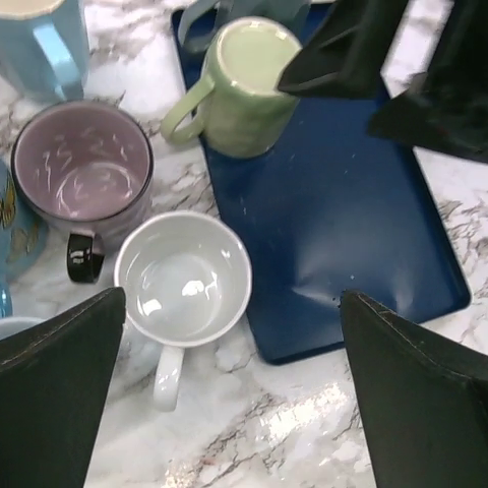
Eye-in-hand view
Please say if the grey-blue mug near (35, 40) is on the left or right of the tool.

From the hand's current position, the grey-blue mug near (35, 40) is to the left.

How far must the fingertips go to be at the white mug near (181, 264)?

The distance from the fingertips to the white mug near (181, 264) is 19.8 cm.

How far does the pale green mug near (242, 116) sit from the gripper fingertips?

Measured at the fingertips, my distance to the pale green mug near (242, 116) is 20.1 cm.

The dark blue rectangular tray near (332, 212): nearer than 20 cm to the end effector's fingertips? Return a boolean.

False

